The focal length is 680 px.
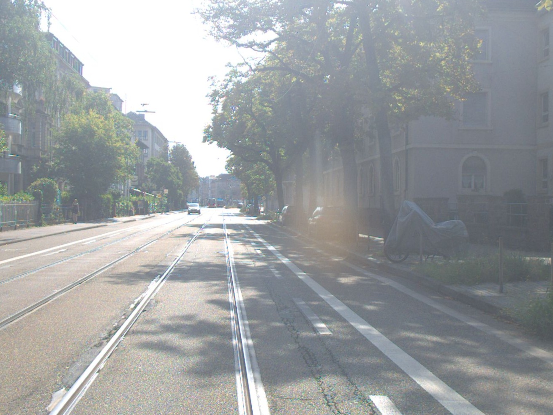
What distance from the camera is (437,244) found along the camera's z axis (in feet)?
55.3

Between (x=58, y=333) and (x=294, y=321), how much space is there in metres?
3.02

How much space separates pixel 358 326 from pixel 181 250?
1375 cm

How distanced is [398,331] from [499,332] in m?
1.34

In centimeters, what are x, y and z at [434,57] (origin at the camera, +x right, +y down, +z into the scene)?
(541, -492, 2366)

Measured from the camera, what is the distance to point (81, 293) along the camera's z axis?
1139 centimetres

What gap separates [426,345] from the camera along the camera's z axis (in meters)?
7.71

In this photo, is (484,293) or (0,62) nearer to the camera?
(484,293)

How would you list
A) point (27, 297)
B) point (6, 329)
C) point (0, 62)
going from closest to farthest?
point (6, 329) < point (27, 297) < point (0, 62)

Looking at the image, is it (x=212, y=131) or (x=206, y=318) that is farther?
(x=212, y=131)

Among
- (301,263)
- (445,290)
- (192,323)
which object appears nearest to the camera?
(192,323)

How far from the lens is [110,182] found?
195 feet

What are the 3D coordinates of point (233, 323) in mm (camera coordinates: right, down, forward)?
(-548, 1410, 8704)

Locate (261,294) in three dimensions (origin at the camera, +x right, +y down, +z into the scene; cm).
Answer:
(-26, 140, 1157)

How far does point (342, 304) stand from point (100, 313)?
365cm

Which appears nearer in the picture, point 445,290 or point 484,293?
point 484,293

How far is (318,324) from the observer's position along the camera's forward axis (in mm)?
8633

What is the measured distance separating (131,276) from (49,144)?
55.0 m

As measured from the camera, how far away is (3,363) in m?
6.44

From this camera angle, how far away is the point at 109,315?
9227 mm

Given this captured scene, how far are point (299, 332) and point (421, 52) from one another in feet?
53.0

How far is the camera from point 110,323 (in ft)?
28.2

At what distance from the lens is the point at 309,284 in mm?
13081
